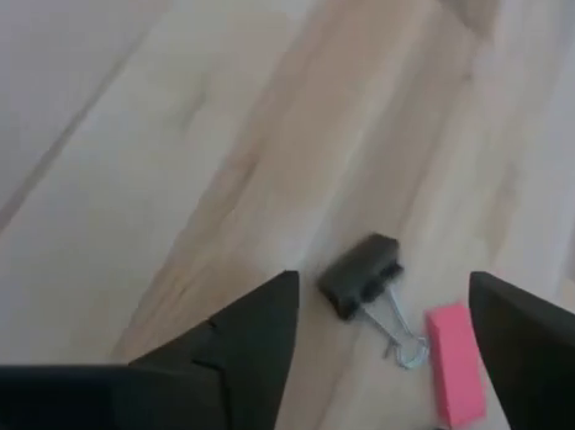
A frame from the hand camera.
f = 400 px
<question>To put the pink eraser @ [455, 348] dead centre, is aiming the camera a bit more to the left the correct fix?</question>
<answer>no</answer>
<question>Tallying items from right to left across the image, does the binder clip @ [362, 272] get tallied before the pink eraser @ [455, 348]?</question>
<answer>no</answer>
<question>Suppose the picture is drawn on a screen starting at its bottom row. Which shows up first, the pink eraser @ [455, 348] or the binder clip @ [362, 272]?</question>
<answer>the pink eraser</answer>
